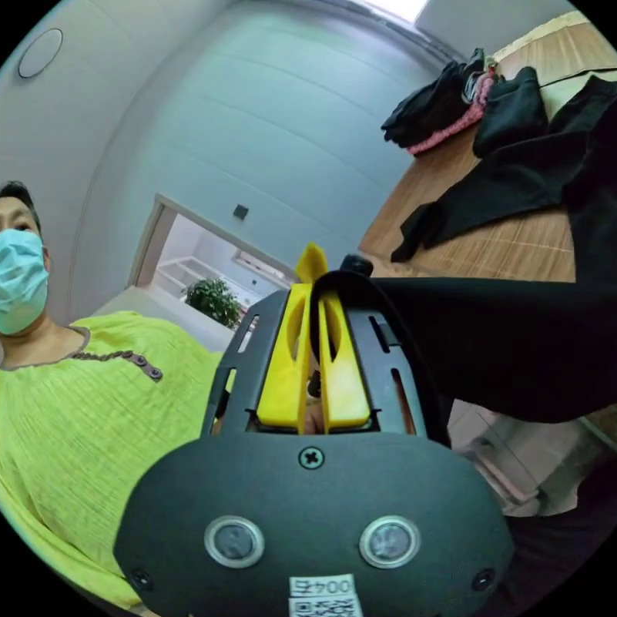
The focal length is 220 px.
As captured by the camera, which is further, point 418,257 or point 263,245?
point 263,245

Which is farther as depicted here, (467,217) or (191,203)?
(191,203)

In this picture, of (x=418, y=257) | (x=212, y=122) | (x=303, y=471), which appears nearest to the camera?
(x=303, y=471)

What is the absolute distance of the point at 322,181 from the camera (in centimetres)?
171.8

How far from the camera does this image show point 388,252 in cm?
89.7

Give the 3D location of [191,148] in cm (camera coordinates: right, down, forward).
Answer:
(-117.7, -154.7, 157.1)

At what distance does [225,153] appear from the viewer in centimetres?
160.2

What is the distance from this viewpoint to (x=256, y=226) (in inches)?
72.08

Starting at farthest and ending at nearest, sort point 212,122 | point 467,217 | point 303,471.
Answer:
point 212,122
point 467,217
point 303,471

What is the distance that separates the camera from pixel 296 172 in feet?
5.526

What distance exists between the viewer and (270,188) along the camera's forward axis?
5.656 feet

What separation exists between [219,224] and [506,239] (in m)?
2.048

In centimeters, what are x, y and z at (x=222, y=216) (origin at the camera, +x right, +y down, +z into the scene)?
(-80.7, -84.3, 179.0)

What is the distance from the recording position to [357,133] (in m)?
1.568

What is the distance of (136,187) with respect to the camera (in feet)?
5.562

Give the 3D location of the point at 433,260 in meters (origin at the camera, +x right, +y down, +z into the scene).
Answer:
(0.367, -0.137, 0.558)

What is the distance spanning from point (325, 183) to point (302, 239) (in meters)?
0.552

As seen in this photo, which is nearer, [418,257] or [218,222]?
[418,257]

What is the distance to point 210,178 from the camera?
5.496 feet

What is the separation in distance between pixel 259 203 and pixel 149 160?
4.697ft

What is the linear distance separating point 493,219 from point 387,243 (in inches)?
22.39

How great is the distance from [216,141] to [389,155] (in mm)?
1671

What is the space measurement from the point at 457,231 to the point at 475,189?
0.528ft
